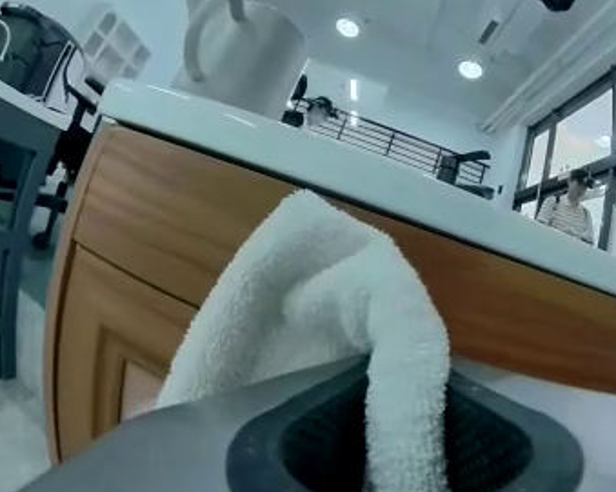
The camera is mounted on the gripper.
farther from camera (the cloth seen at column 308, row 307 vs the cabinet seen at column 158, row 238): cabinet
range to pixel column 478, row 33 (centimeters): 380.4
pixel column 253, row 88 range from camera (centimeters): 18.0
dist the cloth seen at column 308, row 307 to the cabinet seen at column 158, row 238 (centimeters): 9.3
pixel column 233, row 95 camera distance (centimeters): 17.5
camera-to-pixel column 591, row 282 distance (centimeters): 10.7
